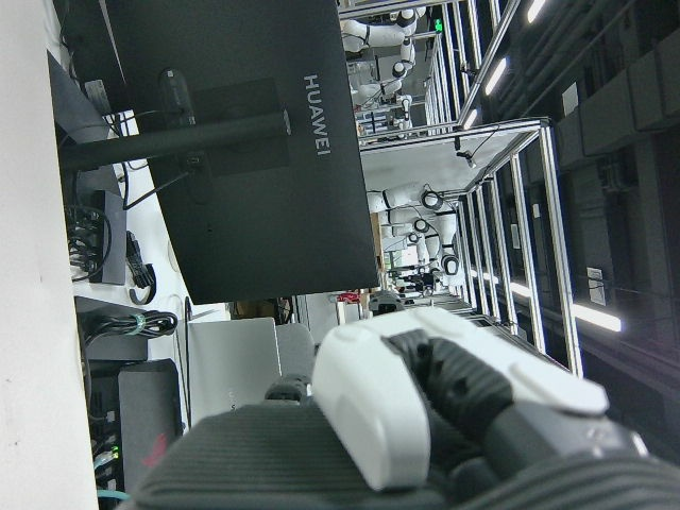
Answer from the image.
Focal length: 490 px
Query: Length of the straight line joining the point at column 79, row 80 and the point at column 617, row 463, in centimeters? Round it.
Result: 89 centimeters.
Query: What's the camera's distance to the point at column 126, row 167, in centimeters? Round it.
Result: 83 centimeters.
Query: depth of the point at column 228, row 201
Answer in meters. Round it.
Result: 0.74 meters.
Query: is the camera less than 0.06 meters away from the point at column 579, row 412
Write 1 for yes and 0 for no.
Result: 0
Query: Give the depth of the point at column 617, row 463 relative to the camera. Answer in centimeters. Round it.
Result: 7 centimeters.
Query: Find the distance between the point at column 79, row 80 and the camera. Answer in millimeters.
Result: 767 millimeters.
